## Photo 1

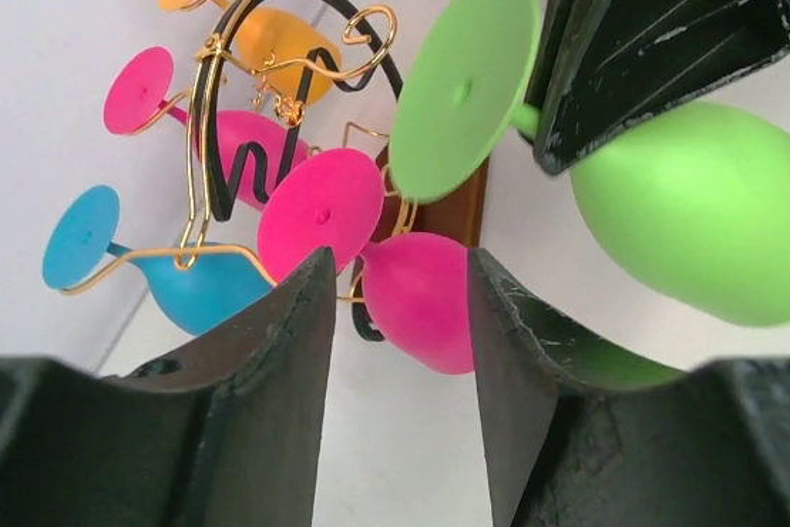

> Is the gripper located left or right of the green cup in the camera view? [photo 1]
left
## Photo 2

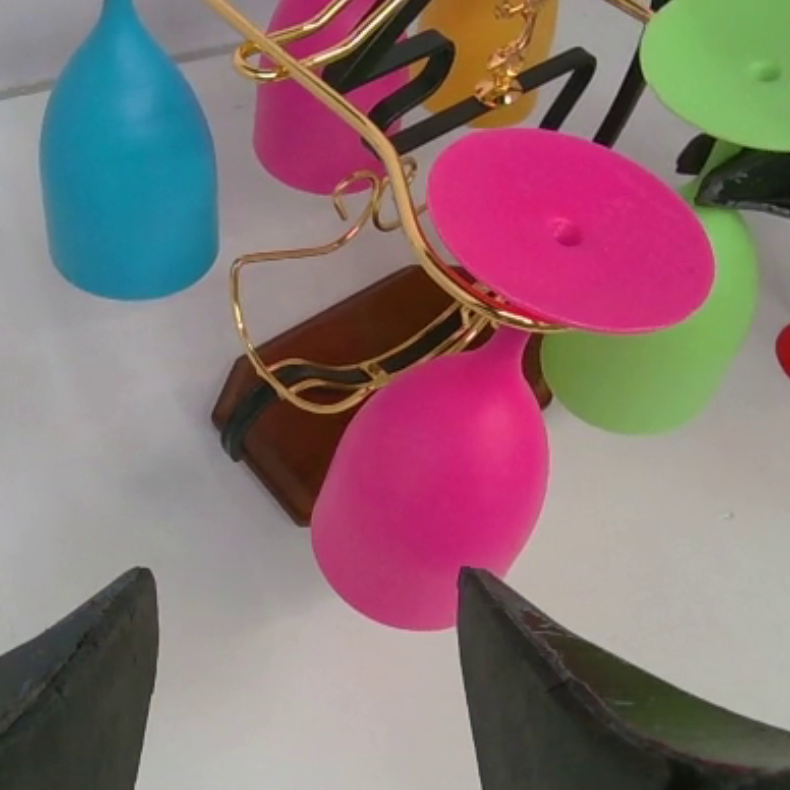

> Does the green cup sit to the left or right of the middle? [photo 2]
right
